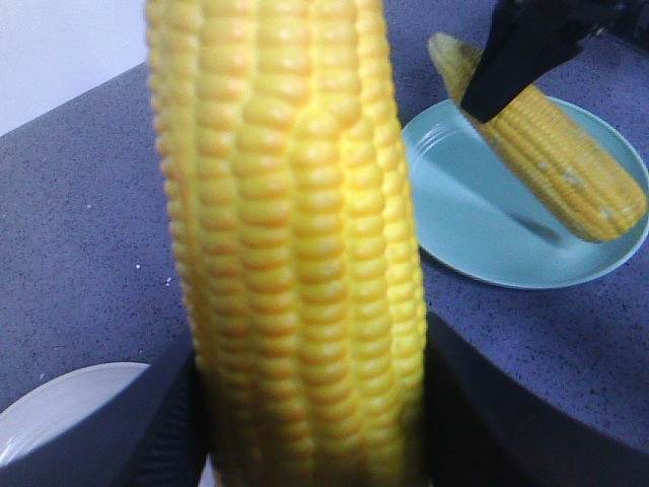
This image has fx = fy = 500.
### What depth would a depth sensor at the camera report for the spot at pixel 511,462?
Approximately 2.5 in.

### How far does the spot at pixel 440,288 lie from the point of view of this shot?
Approximately 14.3 in.

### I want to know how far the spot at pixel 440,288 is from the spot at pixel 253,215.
Approximately 11.9 in.

